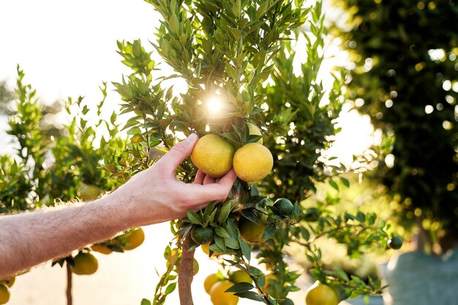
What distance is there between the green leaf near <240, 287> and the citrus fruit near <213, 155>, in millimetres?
200 mm
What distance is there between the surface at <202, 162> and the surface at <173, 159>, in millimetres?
42 mm
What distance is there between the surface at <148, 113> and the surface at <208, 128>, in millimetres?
94 mm
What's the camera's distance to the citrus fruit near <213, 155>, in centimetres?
93.2 cm
